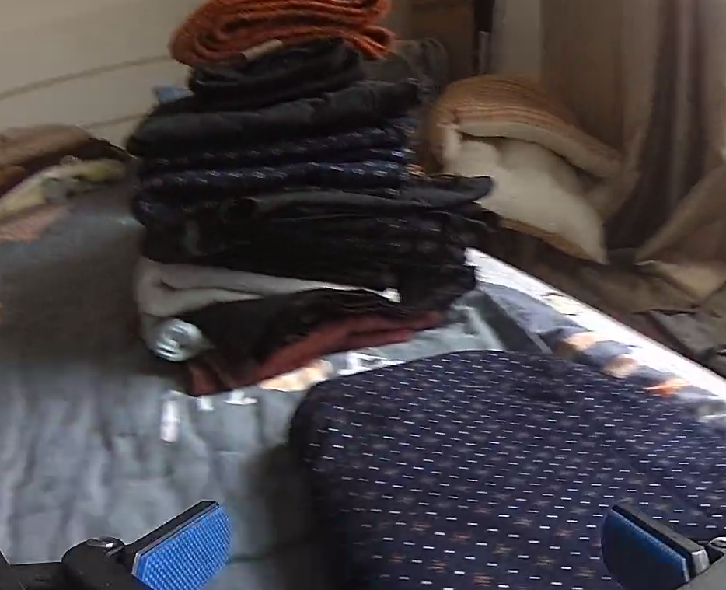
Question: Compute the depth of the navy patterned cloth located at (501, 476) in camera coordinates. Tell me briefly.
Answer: 25.6 centimeters, roughly.

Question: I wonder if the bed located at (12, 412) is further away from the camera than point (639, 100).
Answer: No.

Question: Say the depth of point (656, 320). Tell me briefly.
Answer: I'd estimate 82.0 centimeters.

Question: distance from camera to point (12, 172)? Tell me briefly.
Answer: 114.0 centimeters from the camera.

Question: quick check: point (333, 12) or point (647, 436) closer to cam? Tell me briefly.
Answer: Pretty sure it's point (647, 436).

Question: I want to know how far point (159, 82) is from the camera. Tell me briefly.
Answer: Point (159, 82) sits about 154.9 centimeters away.

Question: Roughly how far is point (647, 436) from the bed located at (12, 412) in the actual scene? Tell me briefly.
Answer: About 47.9 centimeters.

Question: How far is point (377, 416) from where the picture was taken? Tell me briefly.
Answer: Somewhere near 30.7 centimeters.

